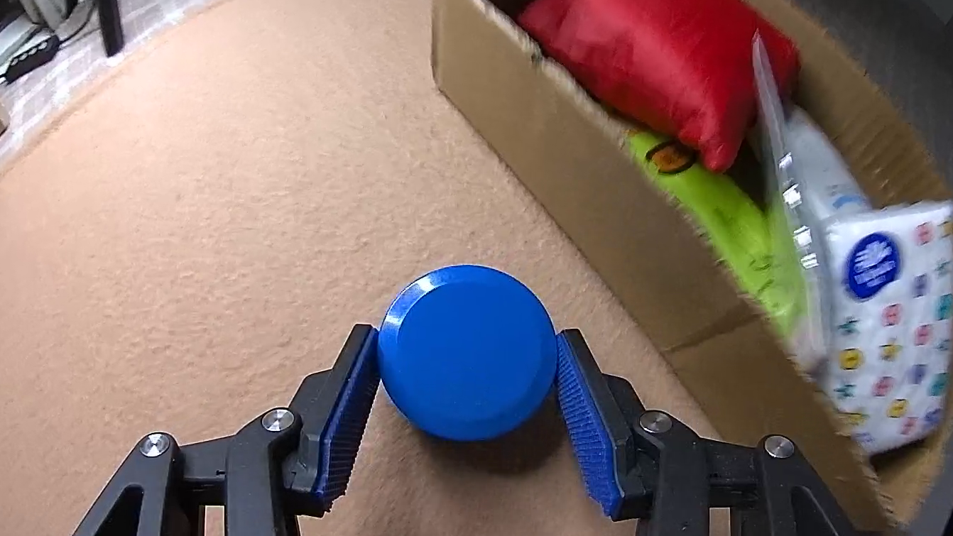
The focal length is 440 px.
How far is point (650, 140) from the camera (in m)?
0.165
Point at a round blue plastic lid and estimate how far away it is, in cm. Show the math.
Position in the image: (466, 343)
Edges: (378, 353), (556, 353)
Size in the image = 556 − 378 = 178 px
True size ≈ 4.9 cm
Distance = focal length × true size / size in the image = 440 × 4.9 / 178 = 12.1 cm
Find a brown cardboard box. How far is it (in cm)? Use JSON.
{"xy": [557, 138], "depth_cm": 12.9}
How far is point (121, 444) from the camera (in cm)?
11.2
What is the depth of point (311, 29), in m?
0.211
